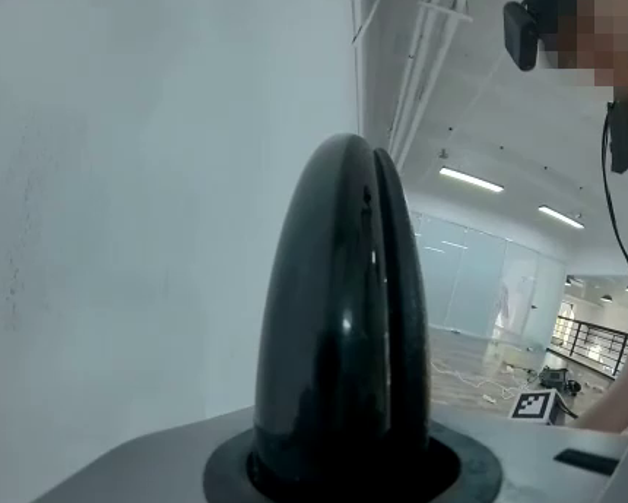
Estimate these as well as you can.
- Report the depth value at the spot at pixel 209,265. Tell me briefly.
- 467 millimetres from the camera.
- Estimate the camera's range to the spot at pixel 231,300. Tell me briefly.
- Approximately 566 millimetres.
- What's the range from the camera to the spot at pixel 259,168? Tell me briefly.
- 579 millimetres, roughly.
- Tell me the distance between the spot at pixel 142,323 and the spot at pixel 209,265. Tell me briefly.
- 186 millimetres
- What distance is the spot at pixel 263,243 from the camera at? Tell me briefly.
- Estimated at 707 millimetres.
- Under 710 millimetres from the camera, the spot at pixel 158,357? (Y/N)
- Y
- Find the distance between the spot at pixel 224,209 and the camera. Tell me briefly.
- Somewhere near 482 millimetres.
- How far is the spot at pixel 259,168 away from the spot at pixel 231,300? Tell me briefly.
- Estimated: 353 millimetres.
